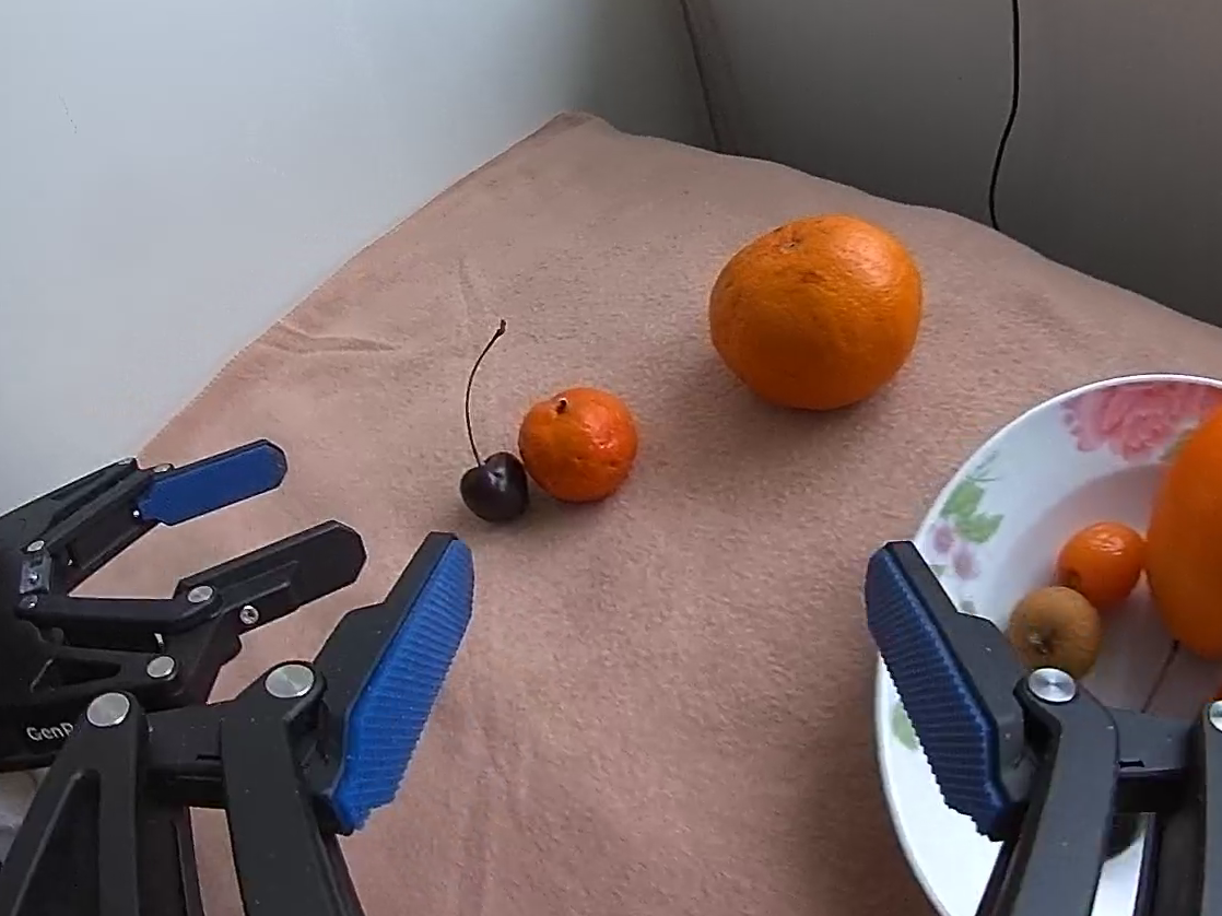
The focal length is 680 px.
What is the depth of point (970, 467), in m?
0.167
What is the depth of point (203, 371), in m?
0.322
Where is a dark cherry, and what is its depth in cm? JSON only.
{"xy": [496, 490], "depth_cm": 22.7}
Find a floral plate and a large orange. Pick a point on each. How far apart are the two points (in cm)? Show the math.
Floral plate: at (1085, 455), depth ~ 16.8 cm
Large orange: at (812, 312), depth ~ 19.8 cm
Difference across the image ~ 8.9 cm
Depth difference = 19.8 - 16.8 = 3.0 cm
Straight-line distance = sqrt(difference across the image**2 + depth difference**2) = sqrt(8.9**2 + 3.0**2) = 9.4 cm
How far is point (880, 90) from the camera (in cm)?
40.4
